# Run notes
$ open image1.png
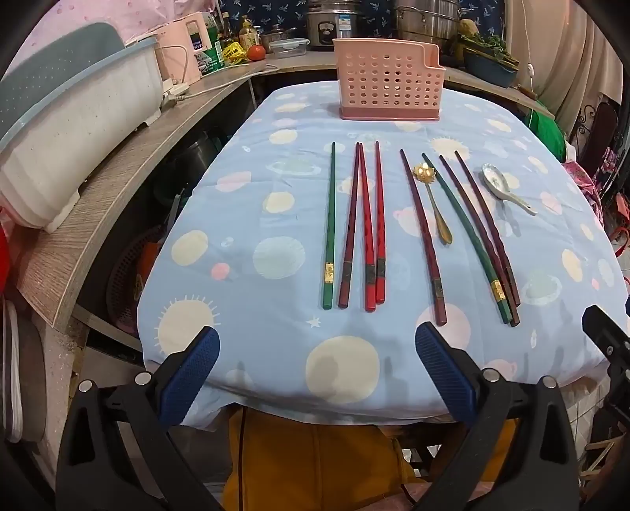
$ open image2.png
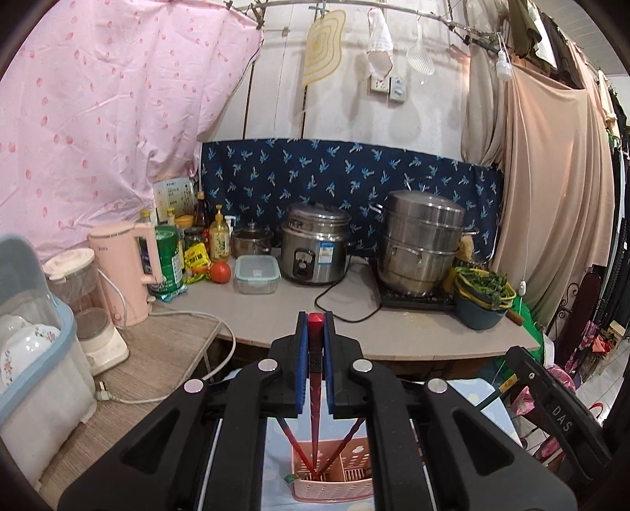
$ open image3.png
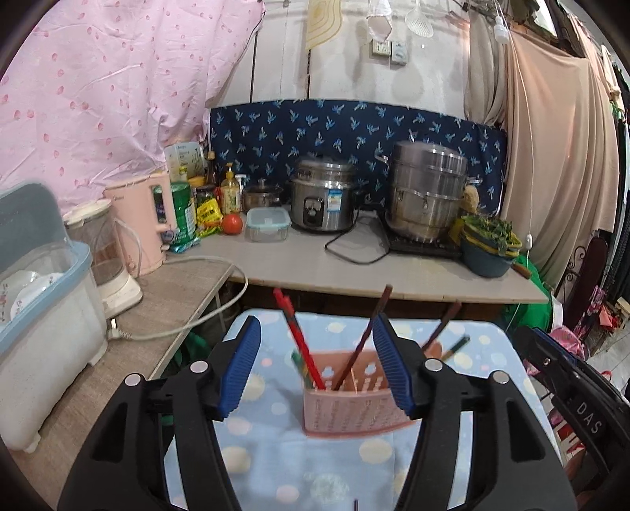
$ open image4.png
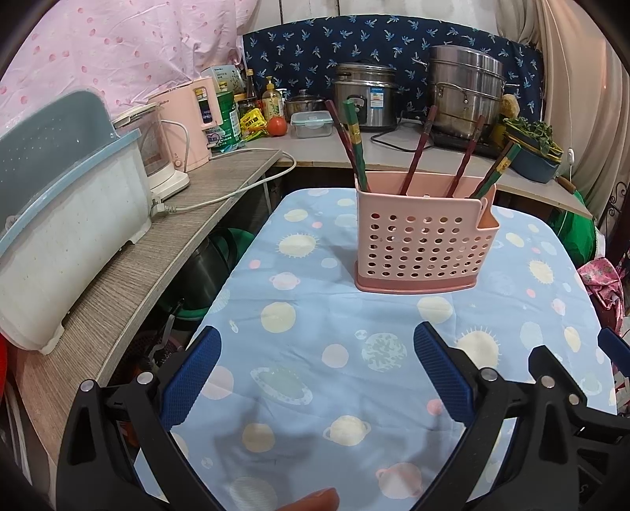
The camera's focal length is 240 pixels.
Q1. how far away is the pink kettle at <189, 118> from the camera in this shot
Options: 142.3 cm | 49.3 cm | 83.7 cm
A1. 49.3 cm

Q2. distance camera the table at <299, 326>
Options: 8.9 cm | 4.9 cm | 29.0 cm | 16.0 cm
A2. 29.0 cm

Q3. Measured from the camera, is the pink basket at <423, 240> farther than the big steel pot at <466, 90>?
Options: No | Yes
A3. No

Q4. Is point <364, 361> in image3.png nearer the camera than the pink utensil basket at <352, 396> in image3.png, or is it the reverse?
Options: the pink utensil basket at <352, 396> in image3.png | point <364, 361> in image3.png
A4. the pink utensil basket at <352, 396> in image3.png

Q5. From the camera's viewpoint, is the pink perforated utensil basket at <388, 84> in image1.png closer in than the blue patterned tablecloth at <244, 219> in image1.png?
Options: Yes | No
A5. No

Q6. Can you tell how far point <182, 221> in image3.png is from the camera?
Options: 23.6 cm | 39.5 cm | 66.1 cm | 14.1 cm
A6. 66.1 cm

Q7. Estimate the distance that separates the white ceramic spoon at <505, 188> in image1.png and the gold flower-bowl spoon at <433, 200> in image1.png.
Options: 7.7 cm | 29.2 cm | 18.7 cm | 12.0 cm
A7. 12.0 cm

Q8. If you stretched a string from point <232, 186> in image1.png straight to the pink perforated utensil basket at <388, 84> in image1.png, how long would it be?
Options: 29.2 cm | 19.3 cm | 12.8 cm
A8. 29.2 cm

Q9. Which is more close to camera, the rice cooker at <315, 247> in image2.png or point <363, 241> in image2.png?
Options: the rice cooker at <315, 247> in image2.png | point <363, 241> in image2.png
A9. the rice cooker at <315, 247> in image2.png

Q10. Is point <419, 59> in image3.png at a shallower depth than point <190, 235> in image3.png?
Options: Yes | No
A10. No

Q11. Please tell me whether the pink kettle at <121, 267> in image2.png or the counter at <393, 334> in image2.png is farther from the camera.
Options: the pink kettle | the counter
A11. the counter

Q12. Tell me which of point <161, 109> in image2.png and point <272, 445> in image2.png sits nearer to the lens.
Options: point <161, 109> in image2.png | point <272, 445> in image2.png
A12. point <272, 445> in image2.png

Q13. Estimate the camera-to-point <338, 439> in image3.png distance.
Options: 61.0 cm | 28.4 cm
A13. 28.4 cm

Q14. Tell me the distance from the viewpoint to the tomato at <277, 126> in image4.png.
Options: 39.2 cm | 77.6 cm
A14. 77.6 cm

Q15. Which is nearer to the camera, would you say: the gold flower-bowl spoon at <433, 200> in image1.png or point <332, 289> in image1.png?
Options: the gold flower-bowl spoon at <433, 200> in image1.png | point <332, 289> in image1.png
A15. point <332, 289> in image1.png

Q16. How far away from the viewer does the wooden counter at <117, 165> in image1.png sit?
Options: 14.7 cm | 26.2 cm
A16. 26.2 cm

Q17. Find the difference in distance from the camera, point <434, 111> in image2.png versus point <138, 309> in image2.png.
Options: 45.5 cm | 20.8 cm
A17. 45.5 cm

